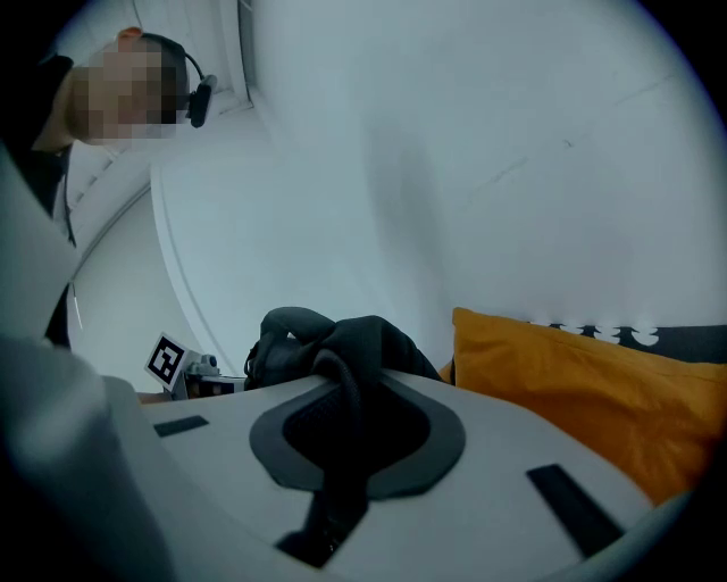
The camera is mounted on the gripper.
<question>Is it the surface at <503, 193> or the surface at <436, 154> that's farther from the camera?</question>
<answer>The surface at <436, 154></answer>
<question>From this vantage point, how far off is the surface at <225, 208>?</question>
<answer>Approximately 828 millimeters</answer>
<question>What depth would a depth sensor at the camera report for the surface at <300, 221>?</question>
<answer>Approximately 956 millimeters</answer>
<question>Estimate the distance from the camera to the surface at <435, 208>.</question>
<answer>Approximately 391 millimeters</answer>
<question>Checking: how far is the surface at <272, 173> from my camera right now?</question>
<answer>Approximately 913 millimeters</answer>
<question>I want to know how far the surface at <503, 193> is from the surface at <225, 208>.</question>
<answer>Approximately 1289 millimeters</answer>
